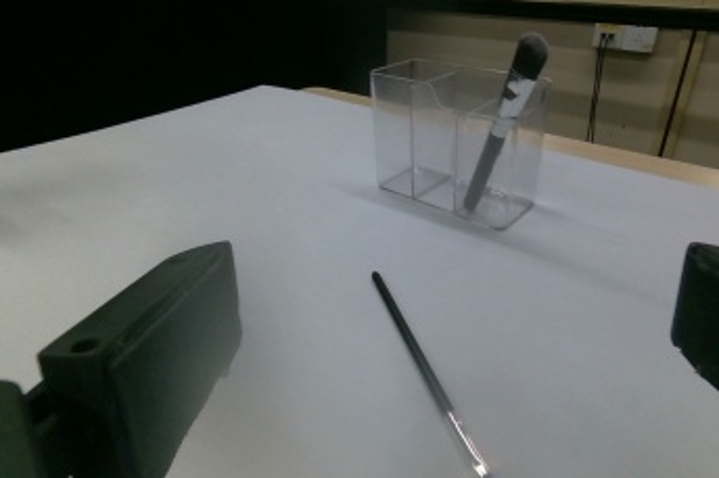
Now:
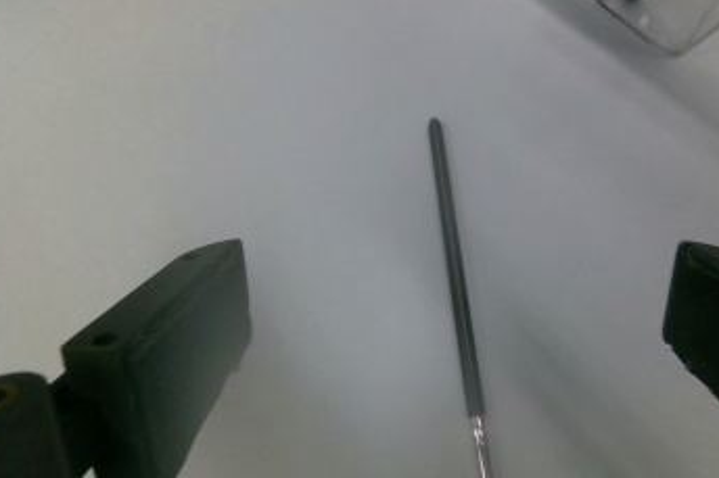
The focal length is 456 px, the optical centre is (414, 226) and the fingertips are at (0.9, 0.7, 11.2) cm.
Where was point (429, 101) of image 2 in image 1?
[369, 264]
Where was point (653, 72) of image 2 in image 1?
[493, 238]
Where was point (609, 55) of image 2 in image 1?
[467, 235]
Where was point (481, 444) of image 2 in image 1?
[459, 425]
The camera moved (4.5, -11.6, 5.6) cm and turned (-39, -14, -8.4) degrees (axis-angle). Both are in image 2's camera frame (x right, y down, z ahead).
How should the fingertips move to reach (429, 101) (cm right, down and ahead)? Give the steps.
Same point in image 1: (369, 264)
Lens distortion: small
With the camera's turn undone = (369, 264) rotated by (39, 14, 8.4) degrees = (509, -85)
Disparity in y = -85 − 101 = -186 px
Pixels from centre = -85 − 226 = -311 px
Depth = (focal length × move down − pixels from centre × move ahead) ÷ disparity = (456 × (-11.6) − (-311) × 5.6) ÷ (-186) = (-5289.6 − (-1741.6)) ÷ (-186) = -3548 ÷ (-186) = 19.1 cm
Right of the camera = (x − centre x) × depth ÷ focal length = (429 − 414) × 19.1 ÷ 456 = 0.6 cm
Down from the camera = (y − centre y) × depth ÷ focal length = (101 − 226) × 19.1 ÷ 456 = -5.2 cm
From the fingertips = (right, down, depth) − fingertips = (0.6, -5.2, 19.1) − (0.9, 0.7, 11.2) = (-0.3, -5.9, 7.9) cm
Between the fingers? no
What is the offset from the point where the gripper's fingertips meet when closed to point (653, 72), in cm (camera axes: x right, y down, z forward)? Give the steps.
Same point in image 1: (493, 238)
Lens distortion: small
With the camera's turn undone = (493, 238) rotated by (39, 14, 8.4) degrees = (684, -112)
Disparity in y = -112 − 72 = -184 px
Pixels from centre = -112 − 226 = -338 px
Depth = (focal length × move down − pixels from centre × move ahead) ÷ disparity = (456 × (-11.6) − (-338) × 5.6) ÷ (-184) = (-5289.6 − (-1892.8)) ÷ (-184) = -3396.8 ÷ (-184) = 18.5 cm
Right of the camera = (x − centre x) × depth ÷ focal length = (653 − 414) × 18.5 ÷ 456 = 9.7 cm
Down from the camera = (y − centre y) × depth ÷ focal length = (72 − 226) × 18.5 ÷ 456 = -6.2 cm
From the fingertips = (right, down, depth) − fingertips = (9.7, -6.2, 18.5) − (0.9, 0.7, 11.2) = (8.8, -6.9, 7.3) cm
Between the fingers? no
